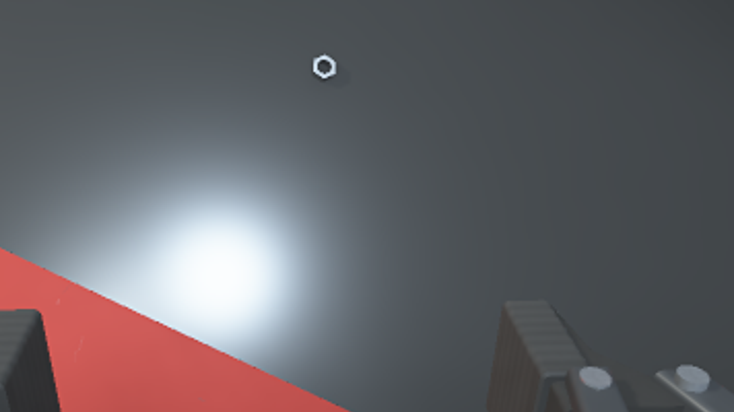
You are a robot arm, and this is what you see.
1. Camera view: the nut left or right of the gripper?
right
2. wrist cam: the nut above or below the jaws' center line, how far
up 0.5 centimetres
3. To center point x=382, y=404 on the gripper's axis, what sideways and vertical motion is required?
right 4.5 centimetres / down 11.7 centimetres
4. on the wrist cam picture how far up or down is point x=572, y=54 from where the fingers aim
up 0.2 centimetres
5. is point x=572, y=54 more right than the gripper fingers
yep
